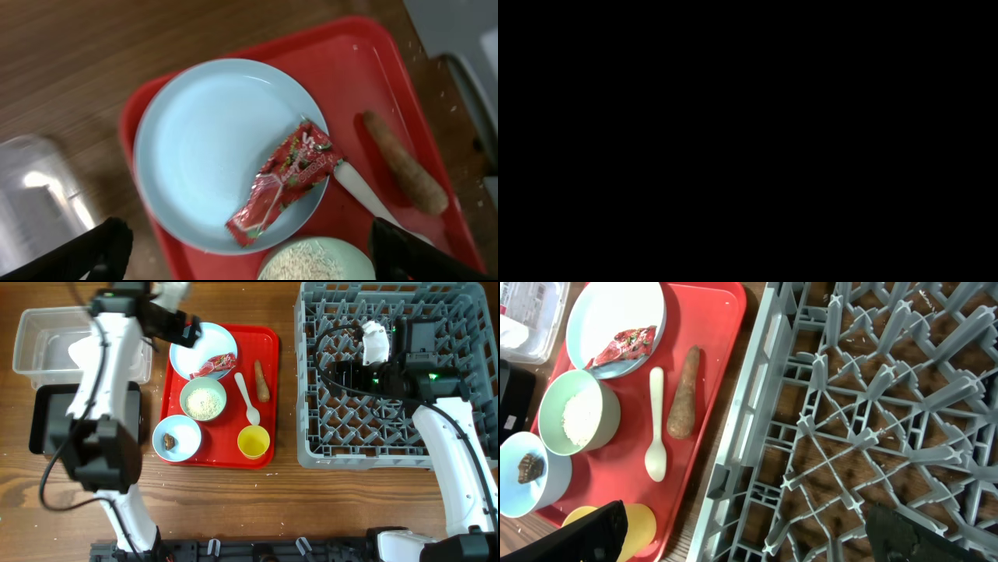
Q: To point the jaws dead-on at the red tray at (351, 78), how much should they move horizontally and vertically in the gripper frame? Use a full sentence.
A: The horizontal and vertical correction to target the red tray at (351, 78) is 11.5 centimeters to the right and 1.1 centimeters up.
Q: left shift needed to align gripper with the plate at (203, 133)?
A: Yep
Q: By how much should the gripper move forward to bring its tips level with the red tray at (351, 78)? Use a full sentence.
A: To be level with the red tray at (351, 78), the gripper must still advance 21.5 centimeters.
